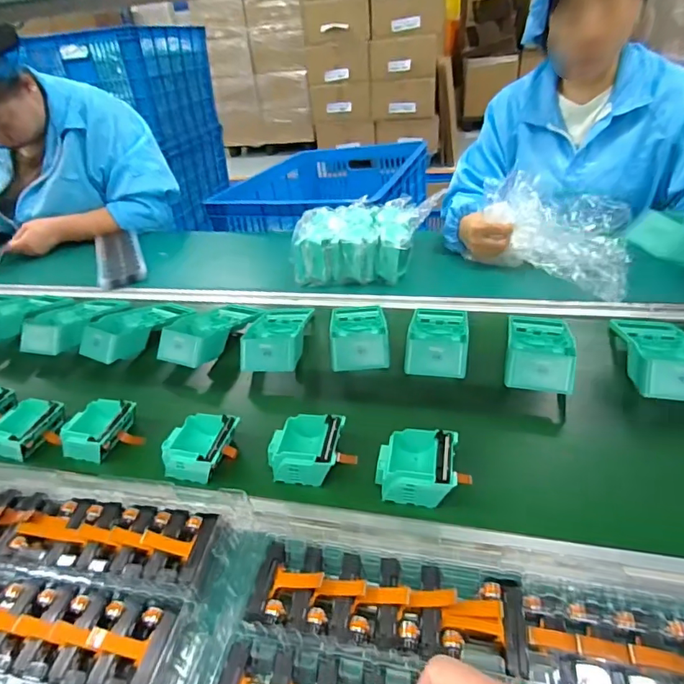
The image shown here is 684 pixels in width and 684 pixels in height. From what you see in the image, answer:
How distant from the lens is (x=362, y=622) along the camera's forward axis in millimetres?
349

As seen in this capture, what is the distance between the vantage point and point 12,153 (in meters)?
1.228

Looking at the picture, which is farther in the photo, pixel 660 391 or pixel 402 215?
pixel 402 215

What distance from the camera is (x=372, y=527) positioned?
0.447 meters

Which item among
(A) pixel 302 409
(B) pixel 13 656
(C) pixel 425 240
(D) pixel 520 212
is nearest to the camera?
(B) pixel 13 656

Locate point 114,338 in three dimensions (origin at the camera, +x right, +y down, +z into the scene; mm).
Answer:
(-350, -5, 726)

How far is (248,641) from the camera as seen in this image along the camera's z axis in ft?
1.131

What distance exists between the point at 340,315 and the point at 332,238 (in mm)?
174

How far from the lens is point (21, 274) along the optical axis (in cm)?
114.2

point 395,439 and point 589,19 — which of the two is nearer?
point 395,439

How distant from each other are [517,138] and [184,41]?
181.0 cm

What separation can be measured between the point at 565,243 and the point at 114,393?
0.808m

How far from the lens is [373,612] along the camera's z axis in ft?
1.165

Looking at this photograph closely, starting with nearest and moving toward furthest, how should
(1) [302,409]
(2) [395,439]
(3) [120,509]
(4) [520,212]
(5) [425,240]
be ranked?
(3) [120,509] < (2) [395,439] < (1) [302,409] < (4) [520,212] < (5) [425,240]

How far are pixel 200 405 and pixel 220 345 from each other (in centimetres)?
10.8

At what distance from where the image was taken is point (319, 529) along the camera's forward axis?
1.407ft

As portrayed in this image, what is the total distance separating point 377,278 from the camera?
89.7cm

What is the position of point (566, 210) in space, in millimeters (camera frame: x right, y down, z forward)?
(413, -241, 900)

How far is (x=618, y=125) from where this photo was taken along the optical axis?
96.9 cm

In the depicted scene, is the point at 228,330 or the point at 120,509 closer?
the point at 120,509

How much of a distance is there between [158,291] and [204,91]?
6.309 ft

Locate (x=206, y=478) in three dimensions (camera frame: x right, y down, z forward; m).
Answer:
(-0.148, 0.149, 0.509)

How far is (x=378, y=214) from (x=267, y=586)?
758mm
